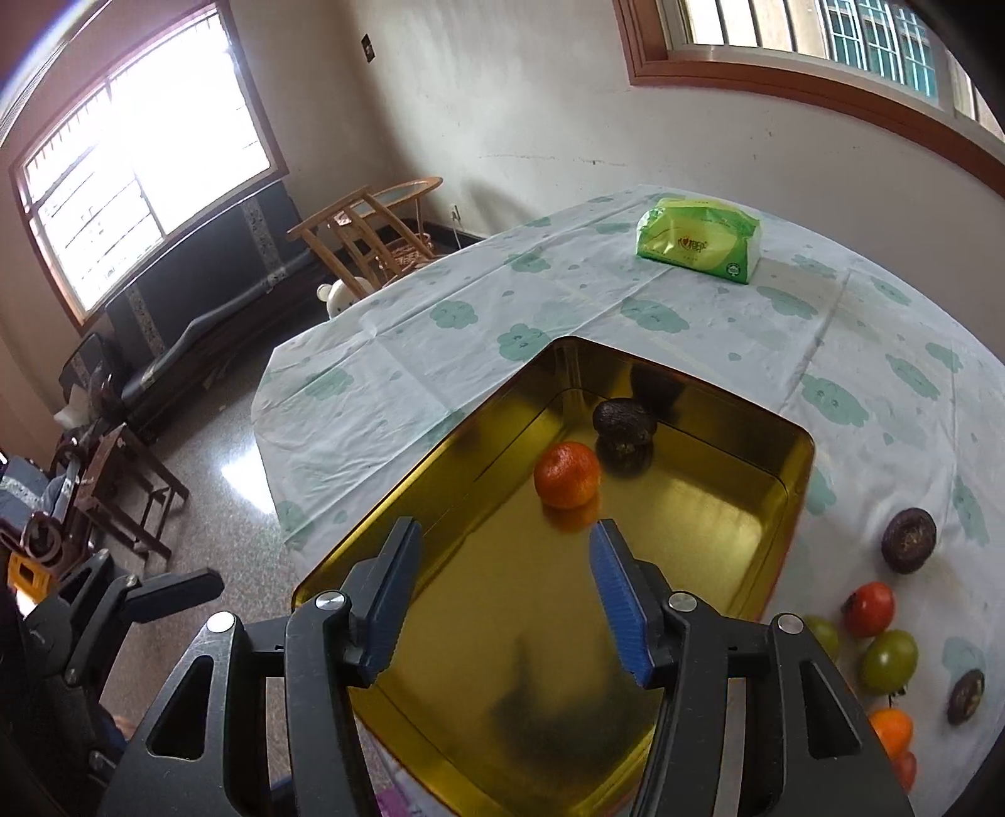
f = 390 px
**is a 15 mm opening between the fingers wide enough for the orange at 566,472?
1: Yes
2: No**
2: No

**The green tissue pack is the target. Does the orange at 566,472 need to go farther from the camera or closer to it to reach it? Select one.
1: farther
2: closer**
1: farther

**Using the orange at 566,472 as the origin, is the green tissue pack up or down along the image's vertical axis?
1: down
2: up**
2: up

